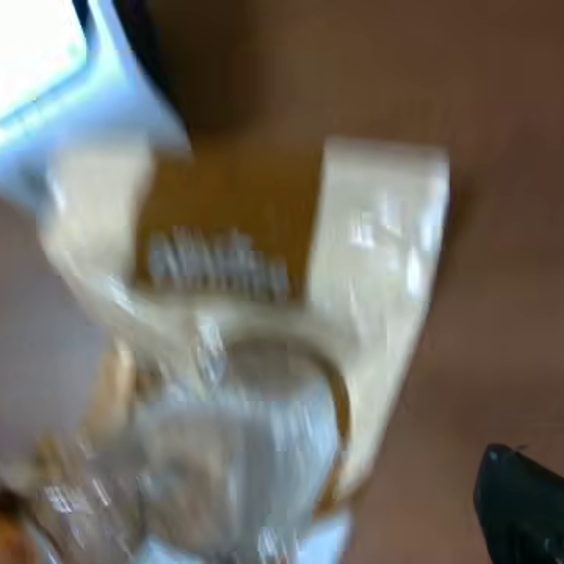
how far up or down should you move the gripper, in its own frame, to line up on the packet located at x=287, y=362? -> It's 33 mm down in the gripper's frame.
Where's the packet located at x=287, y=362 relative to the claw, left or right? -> Right, judging by the image.
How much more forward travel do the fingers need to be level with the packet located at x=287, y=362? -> It's 85 mm.
